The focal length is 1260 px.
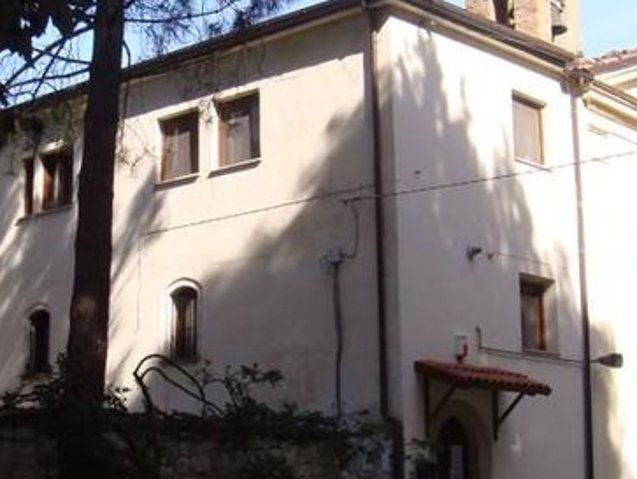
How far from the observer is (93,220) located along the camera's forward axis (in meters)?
11.2

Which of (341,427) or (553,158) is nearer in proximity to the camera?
(341,427)

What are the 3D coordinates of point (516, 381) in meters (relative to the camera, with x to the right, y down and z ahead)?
(2.52, 1.81, 16.10)

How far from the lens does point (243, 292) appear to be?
17590mm

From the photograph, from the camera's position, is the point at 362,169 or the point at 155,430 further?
the point at 362,169

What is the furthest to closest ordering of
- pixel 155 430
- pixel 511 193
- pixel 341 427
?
pixel 511 193, pixel 341 427, pixel 155 430

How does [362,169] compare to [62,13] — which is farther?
[362,169]

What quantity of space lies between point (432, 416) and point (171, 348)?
453 centimetres

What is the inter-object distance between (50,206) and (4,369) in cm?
290

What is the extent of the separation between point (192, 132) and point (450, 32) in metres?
4.19

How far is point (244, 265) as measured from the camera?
17608mm

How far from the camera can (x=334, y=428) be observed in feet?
48.0

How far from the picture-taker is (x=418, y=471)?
15.4 meters

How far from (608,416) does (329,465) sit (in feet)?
20.1

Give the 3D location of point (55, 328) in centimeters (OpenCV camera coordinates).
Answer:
(-425, 145, 2033)

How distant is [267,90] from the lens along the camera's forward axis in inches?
699

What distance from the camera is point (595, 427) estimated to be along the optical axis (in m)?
18.7

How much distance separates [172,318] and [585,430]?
20.5 feet

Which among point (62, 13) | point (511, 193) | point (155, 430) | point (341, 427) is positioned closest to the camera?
point (62, 13)

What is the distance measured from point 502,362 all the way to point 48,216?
8160mm

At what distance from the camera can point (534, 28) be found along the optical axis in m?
22.9

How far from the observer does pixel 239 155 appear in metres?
18.2

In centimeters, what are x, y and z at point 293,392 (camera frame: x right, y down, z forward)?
(-33, 202, 1671)
